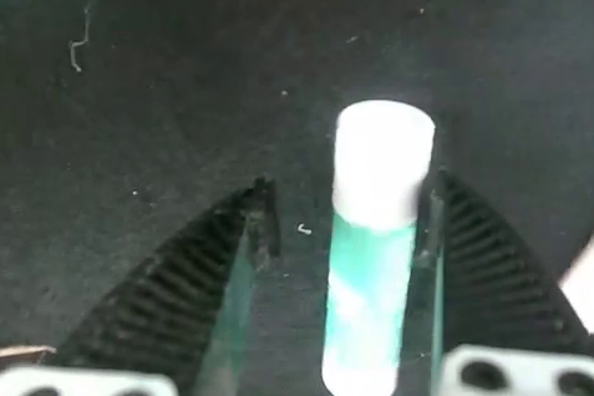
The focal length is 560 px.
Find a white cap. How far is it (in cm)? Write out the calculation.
Pixel: (385, 137)
Edges: (375, 228), (388, 102)
Size in pixels = √((388 - 375)² + (228 - 102)²) = 127 px
True size ≈ 2.9 cm
Distance = focal length × true size / size in pixels = 560 × 2.9 / 127 = 12.8 cm
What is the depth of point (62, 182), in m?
0.145
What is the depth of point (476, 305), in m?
0.093
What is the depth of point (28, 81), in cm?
13.1
